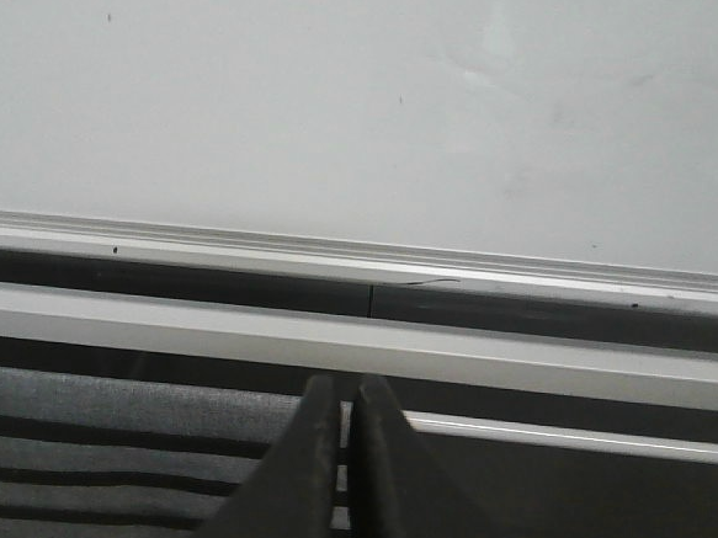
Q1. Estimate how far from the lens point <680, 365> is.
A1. Looks like 27 centimetres.

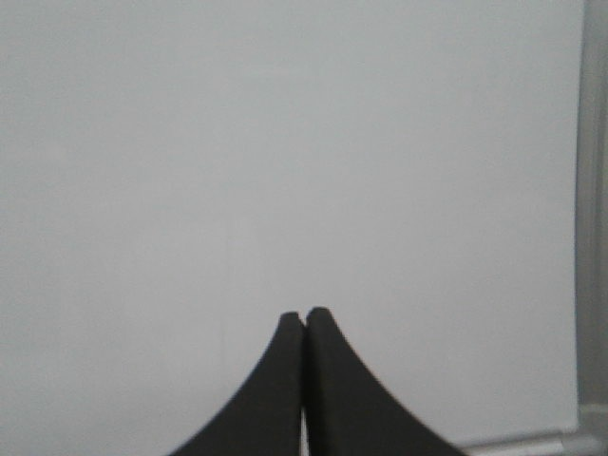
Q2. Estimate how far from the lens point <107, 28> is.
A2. Looks like 27 centimetres.

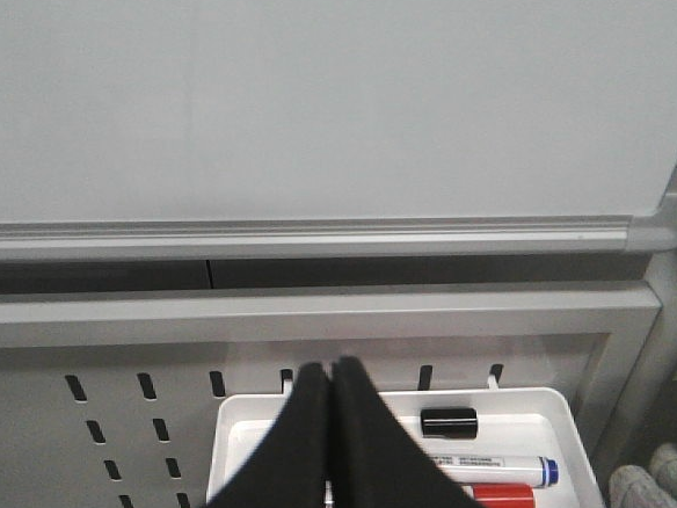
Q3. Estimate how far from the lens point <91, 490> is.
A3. Looks like 40 centimetres.

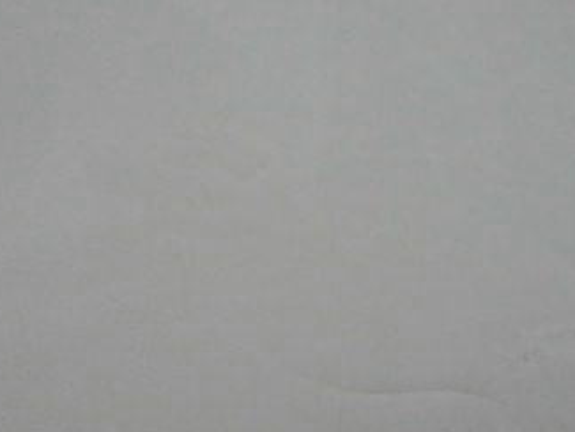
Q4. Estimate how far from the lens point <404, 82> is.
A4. Looks like 25 centimetres.

